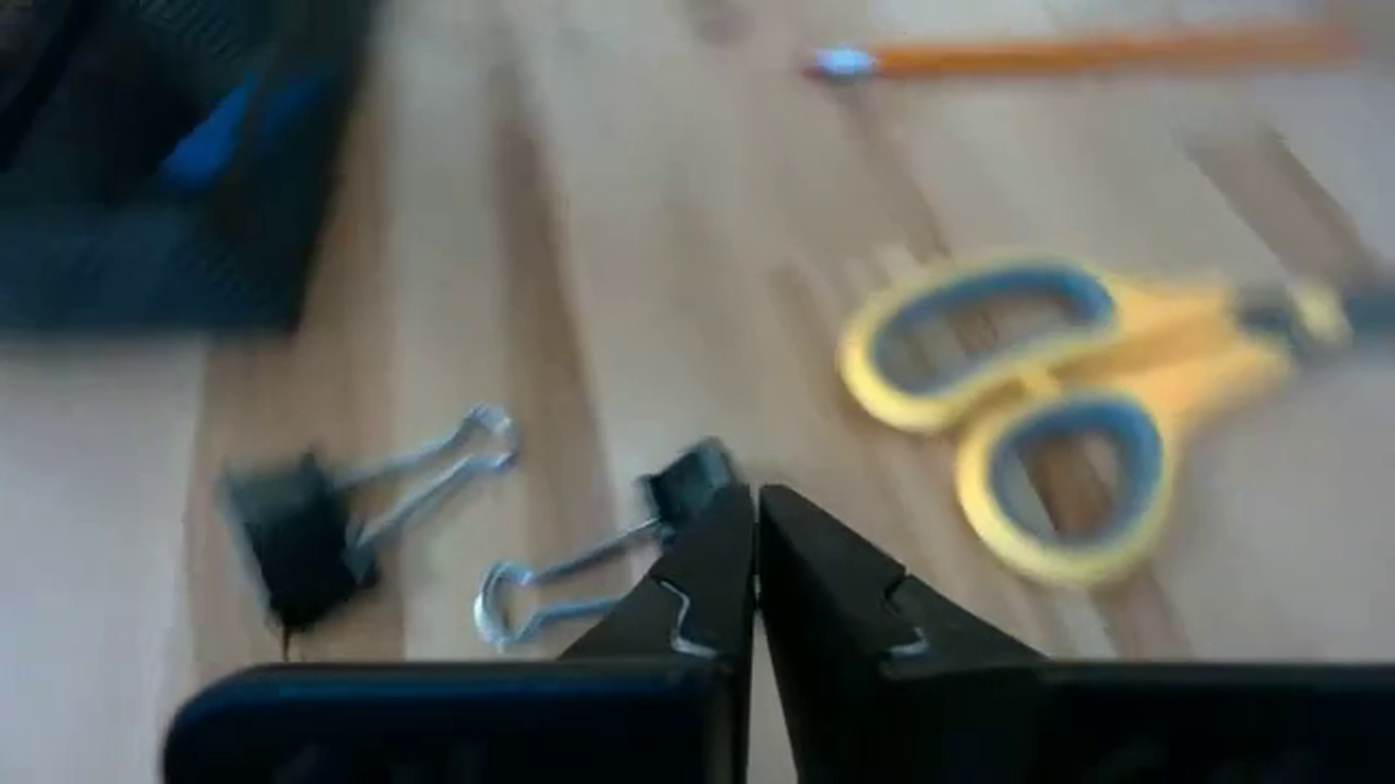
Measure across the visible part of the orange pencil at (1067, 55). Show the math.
Actual size ~ 18.9 cm
Edge pixels: (805, 68), (1351, 42)
Size in pixels = sqrt((1351 - 805)**2 + (68 - 42)**2) = 547 px
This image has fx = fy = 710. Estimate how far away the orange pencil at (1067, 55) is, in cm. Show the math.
Depth = focal length * actual size / size in pixels = 710 * 18.9 / 547 = 24.5 cm
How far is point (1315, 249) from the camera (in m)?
0.20
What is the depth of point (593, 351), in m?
0.18
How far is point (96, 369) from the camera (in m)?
0.17
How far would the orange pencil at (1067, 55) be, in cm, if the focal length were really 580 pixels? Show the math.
Depth = focal length * actual size / size in pixels = 580 * 18.9 / 547 = 20.0 cm
